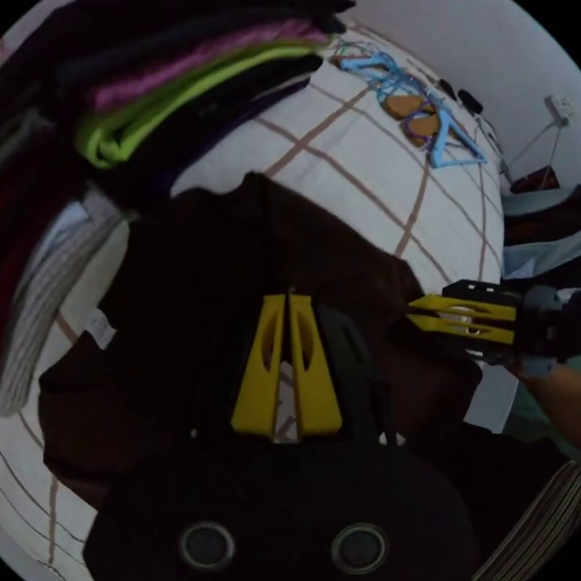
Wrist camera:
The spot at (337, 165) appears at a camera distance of 13.2 in.
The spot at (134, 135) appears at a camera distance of 6.0 in.
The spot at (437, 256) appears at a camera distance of 14.2 in.
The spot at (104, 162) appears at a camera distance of 5.8 in.
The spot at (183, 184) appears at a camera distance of 10.4 in.
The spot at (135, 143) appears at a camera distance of 6.2 in.
